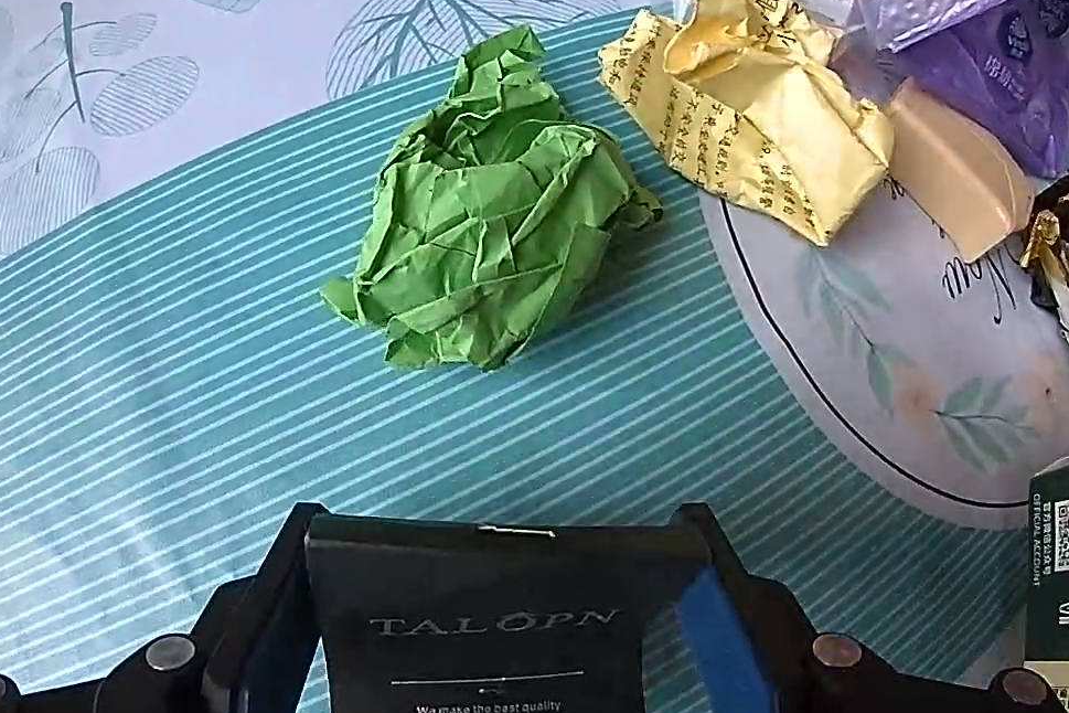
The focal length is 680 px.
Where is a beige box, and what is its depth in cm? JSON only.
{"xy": [962, 172], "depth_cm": 16.6}
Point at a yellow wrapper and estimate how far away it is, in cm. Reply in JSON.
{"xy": [756, 115], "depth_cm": 15.5}
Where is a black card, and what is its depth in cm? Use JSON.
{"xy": [488, 683], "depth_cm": 10.8}
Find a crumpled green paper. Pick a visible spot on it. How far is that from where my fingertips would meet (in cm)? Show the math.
Where the fingertips would meet: pixel (494, 519), depth ≈ 13.1 cm
Crumpled green paper: pixel (496, 220), depth ≈ 13.2 cm
Ahead = object depth - fingertip depth = 13.2 - 13.1 = 0.1 cm
Right of the fingertips ≈ 0.1 cm
Down from the fingertips ≈ -5.9 cm
Distance = √(ahead² + right² + down²) = √(0.1² + 0.1² + (-5.9)²) = 5.9 cm
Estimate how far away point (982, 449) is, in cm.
16.4
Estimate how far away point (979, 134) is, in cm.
17.1
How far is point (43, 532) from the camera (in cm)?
13.7
